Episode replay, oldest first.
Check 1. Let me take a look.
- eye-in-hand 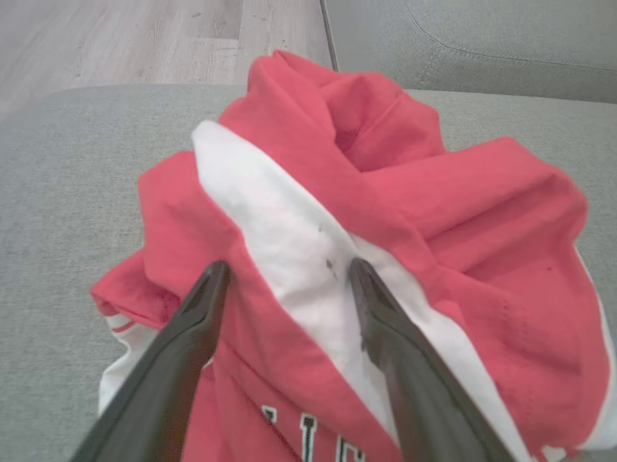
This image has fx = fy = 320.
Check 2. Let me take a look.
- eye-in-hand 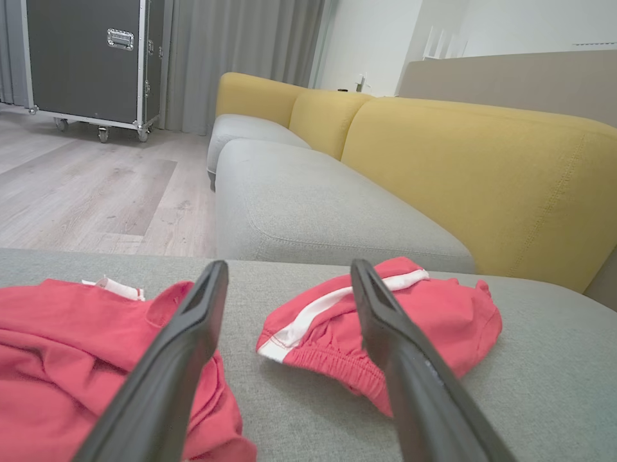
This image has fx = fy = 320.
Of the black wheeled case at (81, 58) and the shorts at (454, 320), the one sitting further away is the black wheeled case.
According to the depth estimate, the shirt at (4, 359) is 14 cm from the camera.
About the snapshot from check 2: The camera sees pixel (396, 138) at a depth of 122 cm.
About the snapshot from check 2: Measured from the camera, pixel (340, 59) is 259 cm away.
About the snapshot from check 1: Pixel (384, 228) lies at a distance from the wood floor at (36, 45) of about 122 cm.
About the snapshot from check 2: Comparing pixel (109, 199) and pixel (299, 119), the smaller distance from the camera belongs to pixel (109, 199).
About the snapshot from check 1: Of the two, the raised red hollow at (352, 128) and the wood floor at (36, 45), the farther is the wood floor.
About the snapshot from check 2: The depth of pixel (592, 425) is 26 cm.
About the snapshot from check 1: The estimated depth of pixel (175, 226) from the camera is 11 cm.
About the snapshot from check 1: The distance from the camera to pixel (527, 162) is 13 cm.
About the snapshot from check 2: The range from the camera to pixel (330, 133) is 178 cm.
